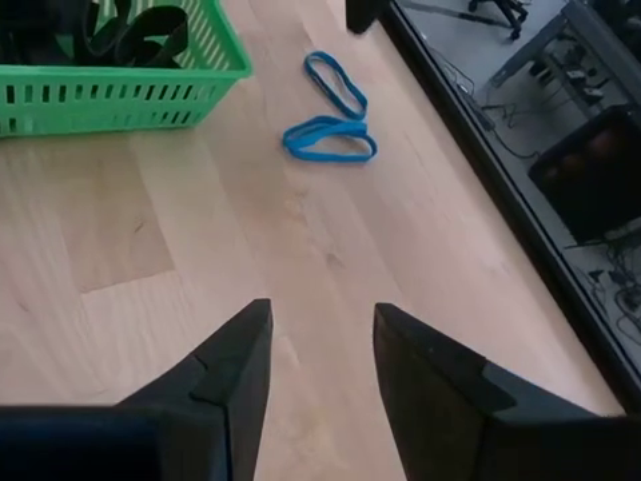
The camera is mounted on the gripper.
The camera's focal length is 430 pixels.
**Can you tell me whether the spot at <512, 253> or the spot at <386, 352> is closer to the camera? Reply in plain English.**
In the depth comparison of the spot at <512, 253> and the spot at <386, 352>, the closer one is the spot at <386, 352>.

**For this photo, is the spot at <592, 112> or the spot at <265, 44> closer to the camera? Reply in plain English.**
Of the spot at <265, 44> and the spot at <592, 112>, the one nearer the lens is the spot at <265, 44>.

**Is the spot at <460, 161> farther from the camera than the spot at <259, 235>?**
yes

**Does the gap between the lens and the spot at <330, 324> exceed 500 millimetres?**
no

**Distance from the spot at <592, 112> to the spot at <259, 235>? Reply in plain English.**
The spot at <592, 112> lies at a distance from the spot at <259, 235> of about 2639 millimetres.

